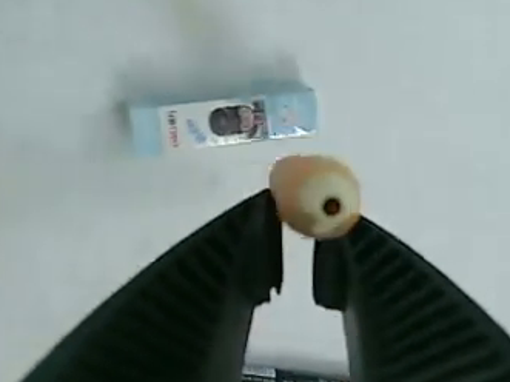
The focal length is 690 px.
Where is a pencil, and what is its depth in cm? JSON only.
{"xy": [315, 193], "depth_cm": 12.7}
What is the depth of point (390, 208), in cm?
26.6
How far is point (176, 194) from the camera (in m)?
0.249
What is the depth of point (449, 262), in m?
0.274
